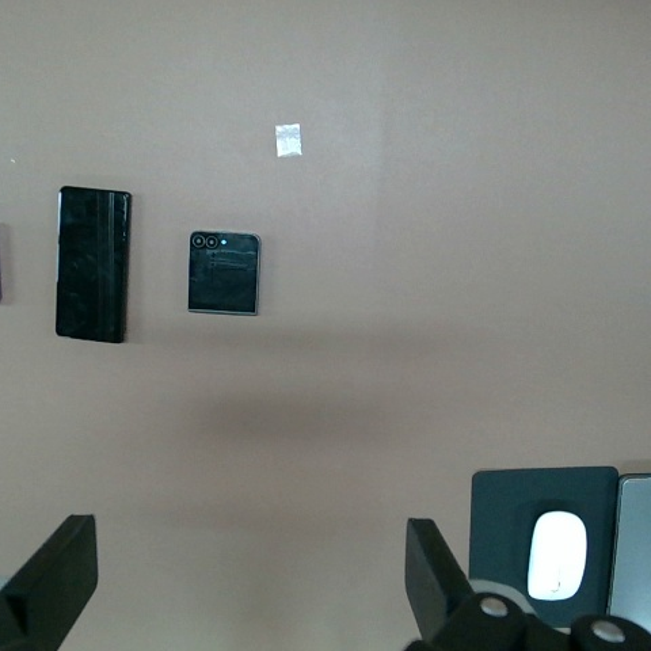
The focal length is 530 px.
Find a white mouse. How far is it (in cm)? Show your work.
Location: (558, 552)
Edges: (531, 554), (585, 558)
Apparent size = √((585 - 531)² + (558 - 554)²) = 54 px
True size ≈ 6.0 cm
Depth = focal length · true size / apparent size = 530 · 6.0 / 54 = 58.9 cm
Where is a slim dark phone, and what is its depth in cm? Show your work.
Location: (94, 216)
Edges: (88, 340), (95, 189)
Apparent size = √((95 - 88)² + (340 - 189)²) = 151 px
True size ≈ 15.5 cm
Depth = focal length · true size / apparent size = 530 · 15.5 / 151 = 54.4 cm
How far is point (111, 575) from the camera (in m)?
0.622
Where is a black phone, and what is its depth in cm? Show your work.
Location: (223, 258)
Edges: (222, 312), (225, 232)
Apparent size = √((225 - 222)² + (312 - 232)²) = 80 px
True size ≈ 8.3 cm
Depth = focal length · true size / apparent size = 530 · 8.3 / 80 = 55.0 cm
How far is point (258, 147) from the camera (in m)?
0.519
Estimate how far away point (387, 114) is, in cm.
50.8
